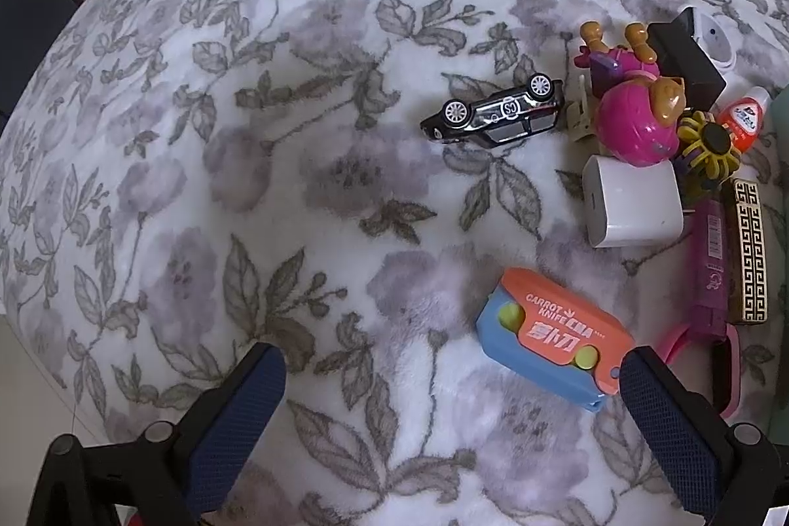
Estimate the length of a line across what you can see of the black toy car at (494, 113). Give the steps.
Physical span ≈ 2.3 cm
Edge pixels: (489, 96), (503, 143)
Apparent span = √((503 - 489)² + (143 - 96)²) = 49 px
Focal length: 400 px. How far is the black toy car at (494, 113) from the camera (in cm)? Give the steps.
Distance = focal length × physical span / apparent span = 400 × 2.3 / 49 = 18.8 cm
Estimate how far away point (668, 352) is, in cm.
16.0
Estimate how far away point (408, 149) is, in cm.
21.1
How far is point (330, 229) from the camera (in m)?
0.199
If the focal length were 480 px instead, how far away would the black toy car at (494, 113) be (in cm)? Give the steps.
Distance = focal length × physical span / apparent span = 480 × 2.3 / 49 = 22.5 cm
